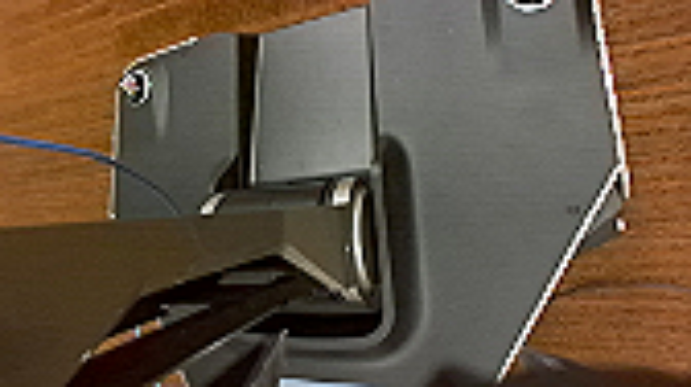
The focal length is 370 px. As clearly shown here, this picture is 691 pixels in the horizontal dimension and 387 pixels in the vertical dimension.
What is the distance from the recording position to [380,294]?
0.369 metres

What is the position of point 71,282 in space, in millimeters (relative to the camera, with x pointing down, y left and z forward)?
(30, 92, 126)

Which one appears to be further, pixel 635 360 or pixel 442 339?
pixel 635 360

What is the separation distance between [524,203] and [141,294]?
0.332 metres

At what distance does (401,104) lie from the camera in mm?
407

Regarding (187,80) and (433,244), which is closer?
(433,244)

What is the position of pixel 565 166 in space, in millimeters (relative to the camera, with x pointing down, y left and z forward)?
(-25, -209, 352)

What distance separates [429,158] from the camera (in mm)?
388

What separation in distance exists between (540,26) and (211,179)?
1.379 feet

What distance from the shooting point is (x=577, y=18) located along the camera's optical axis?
1.186 feet

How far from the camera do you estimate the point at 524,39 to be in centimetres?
37.6

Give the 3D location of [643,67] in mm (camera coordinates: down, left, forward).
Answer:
(-183, -434, 538)

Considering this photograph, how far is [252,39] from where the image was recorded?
533mm

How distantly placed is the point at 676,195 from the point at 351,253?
0.516m

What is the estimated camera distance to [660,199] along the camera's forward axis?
21.12 inches

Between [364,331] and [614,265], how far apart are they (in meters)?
0.431

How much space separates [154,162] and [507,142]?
0.465 metres

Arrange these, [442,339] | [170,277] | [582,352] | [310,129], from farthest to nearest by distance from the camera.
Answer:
[582,352], [310,129], [442,339], [170,277]

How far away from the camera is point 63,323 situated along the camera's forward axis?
12.1 centimetres

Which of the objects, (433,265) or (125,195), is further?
(125,195)

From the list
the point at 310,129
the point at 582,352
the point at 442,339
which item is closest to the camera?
the point at 442,339

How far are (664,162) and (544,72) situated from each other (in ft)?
1.050

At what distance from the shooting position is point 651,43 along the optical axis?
21.03 inches
